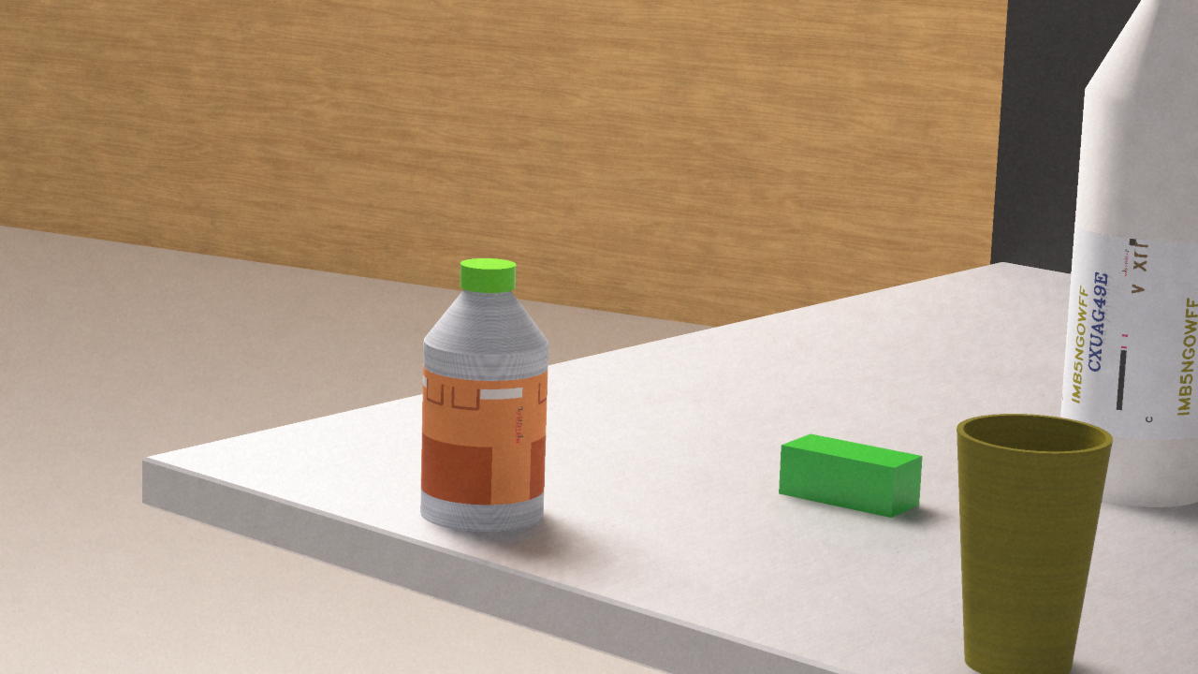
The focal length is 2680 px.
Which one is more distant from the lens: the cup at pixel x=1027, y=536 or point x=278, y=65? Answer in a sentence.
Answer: It would be point x=278, y=65.
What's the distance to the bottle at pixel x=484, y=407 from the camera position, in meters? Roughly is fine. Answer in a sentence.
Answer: I'd estimate 1.4 m.
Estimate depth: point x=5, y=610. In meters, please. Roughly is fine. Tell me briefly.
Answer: Approximately 3.7 m.
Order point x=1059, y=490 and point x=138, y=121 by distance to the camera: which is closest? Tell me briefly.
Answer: Closer: point x=1059, y=490
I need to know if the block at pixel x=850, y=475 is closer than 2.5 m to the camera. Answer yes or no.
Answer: yes
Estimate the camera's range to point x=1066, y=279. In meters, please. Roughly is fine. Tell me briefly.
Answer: Looks like 2.2 m.
